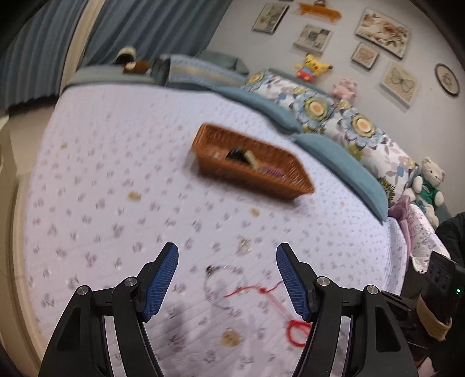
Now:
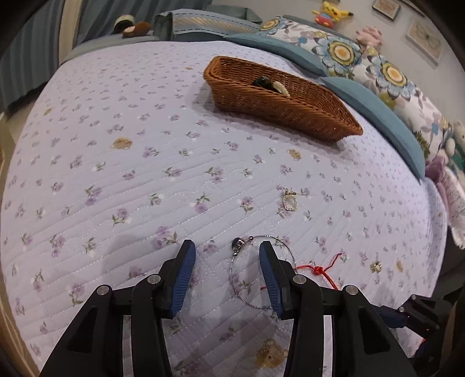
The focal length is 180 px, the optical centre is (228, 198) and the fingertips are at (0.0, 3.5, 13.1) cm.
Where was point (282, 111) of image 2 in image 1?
[249, 178]
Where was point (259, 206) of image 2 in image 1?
[224, 248]
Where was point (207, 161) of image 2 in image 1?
[192, 217]
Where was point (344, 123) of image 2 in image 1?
[298, 186]
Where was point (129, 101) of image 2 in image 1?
[133, 158]
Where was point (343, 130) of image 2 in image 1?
[296, 191]
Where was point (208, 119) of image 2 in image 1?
[193, 183]
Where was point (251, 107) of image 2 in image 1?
[225, 174]
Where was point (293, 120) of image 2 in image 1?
[257, 184]
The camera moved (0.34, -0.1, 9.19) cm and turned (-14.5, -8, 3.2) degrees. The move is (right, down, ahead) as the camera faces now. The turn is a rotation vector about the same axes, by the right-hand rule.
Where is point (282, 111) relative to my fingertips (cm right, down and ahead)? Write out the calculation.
Same point in image 1: (249, 178)
Lens distortion: too large to triangulate
Depth by eye ≈ 24.3 cm
Right of the camera ≈ 8.3 cm
Down from the camera ≈ -13.3 cm
From the fingertips = (right, down, depth) − fingertips = (8.3, -13.3, 24.3) − (0.0, 3.5, 13.1) = (8.3, -16.8, 11.2) cm
Would closing now pinch that exact spot? no
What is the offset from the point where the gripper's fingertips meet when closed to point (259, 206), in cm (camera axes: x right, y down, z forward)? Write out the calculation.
Same point in image 1: (224, 248)
Lens distortion: small
With the camera's turn undone = (224, 248) rotated by (14.5, 8, -3.2) degrees = (251, 201)
Parallax in x = 251 − 259 = -8 px, too small to triangulate
Depth by eye ≈ 15.8 cm
Right of the camera = (x − centre x) × depth ÷ focal length = (259 − 228) × 15.8 ÷ 180 = 2.7 cm
Down from the camera = (y − centre y) × depth ÷ focal length = (206 − 198) × 15.8 ÷ 180 = 0.7 cm
From the fingertips = (right, down, depth) − fingertips = (2.7, 0.7, 15.8) − (0.0, 3.5, 13.1) = (2.7, -2.8, 2.7) cm
Would closing now pinch that exact spot? no
